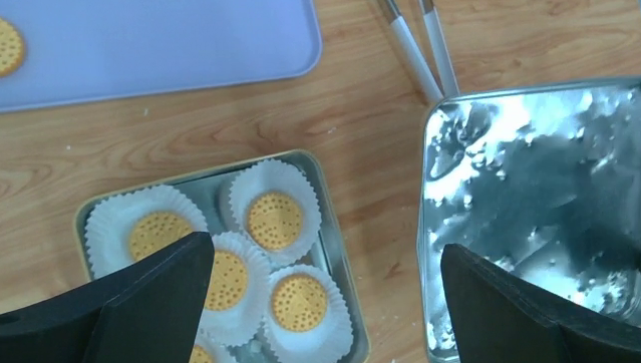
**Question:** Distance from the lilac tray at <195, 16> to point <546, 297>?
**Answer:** ~0.370 m

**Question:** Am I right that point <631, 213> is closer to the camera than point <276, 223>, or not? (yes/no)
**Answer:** yes

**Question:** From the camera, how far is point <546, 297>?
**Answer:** ~0.093 m

